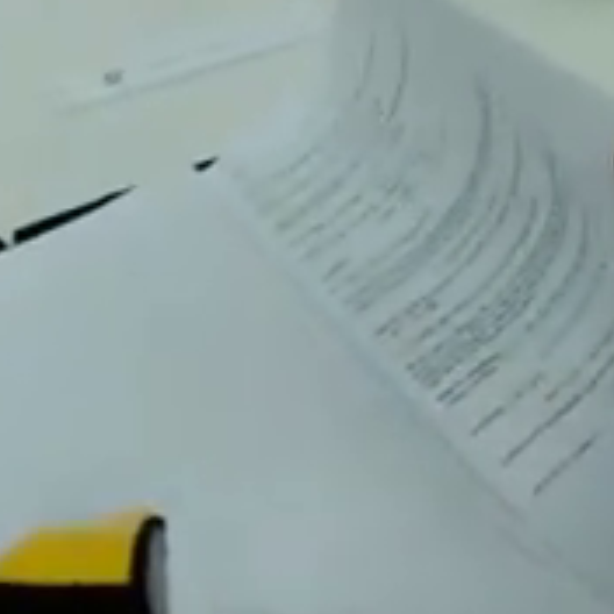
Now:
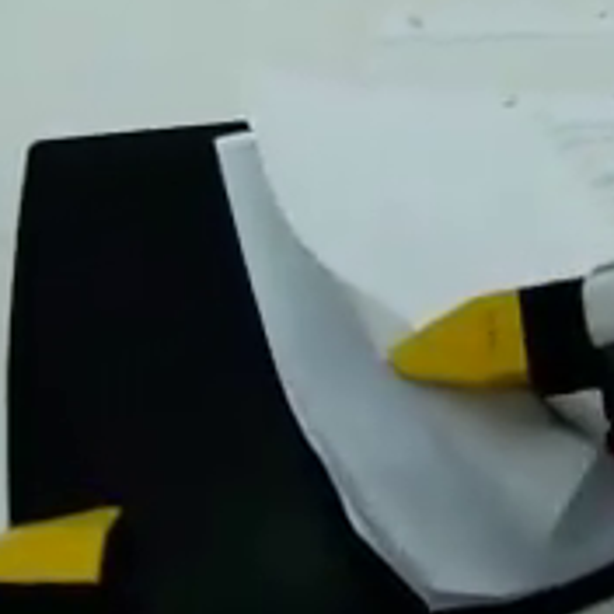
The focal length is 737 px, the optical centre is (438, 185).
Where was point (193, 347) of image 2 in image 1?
out of view
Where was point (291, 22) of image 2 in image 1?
out of view
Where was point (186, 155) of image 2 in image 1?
out of view
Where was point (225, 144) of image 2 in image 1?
out of view
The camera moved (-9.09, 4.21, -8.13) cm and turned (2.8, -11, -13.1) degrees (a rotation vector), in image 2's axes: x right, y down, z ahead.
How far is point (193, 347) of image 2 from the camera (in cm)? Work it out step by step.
Match in image 1: out of view, so can't triangulate
Depth by eye ≈ 28.4 cm
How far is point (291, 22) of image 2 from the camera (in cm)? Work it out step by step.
Match in image 1: out of view, so can't triangulate
Depth by eye ≈ 56.5 cm
